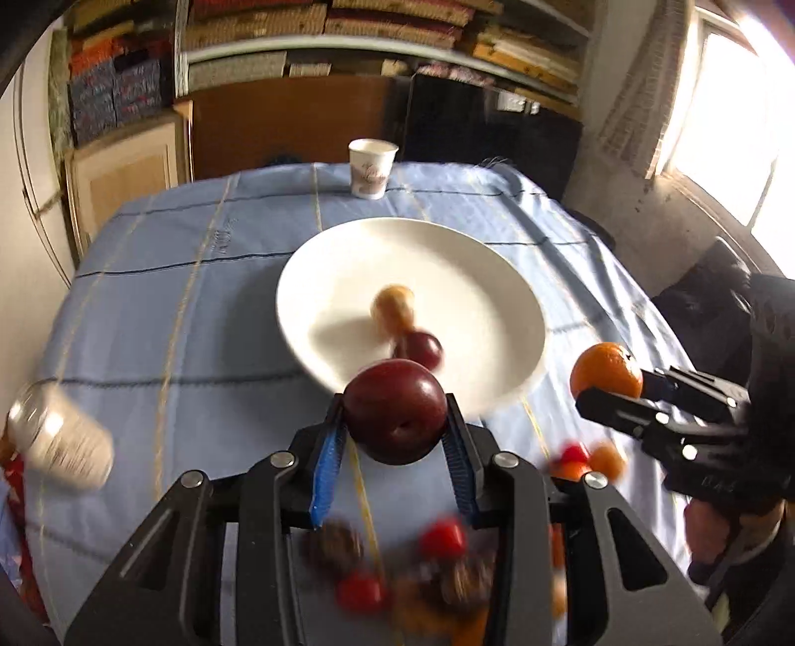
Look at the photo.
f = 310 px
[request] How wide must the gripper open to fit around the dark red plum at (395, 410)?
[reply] around 3.6 centimeters
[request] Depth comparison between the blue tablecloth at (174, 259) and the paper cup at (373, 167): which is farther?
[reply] the paper cup
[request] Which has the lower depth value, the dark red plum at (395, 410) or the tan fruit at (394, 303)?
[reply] the dark red plum
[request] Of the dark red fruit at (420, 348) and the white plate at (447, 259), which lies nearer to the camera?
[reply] the dark red fruit
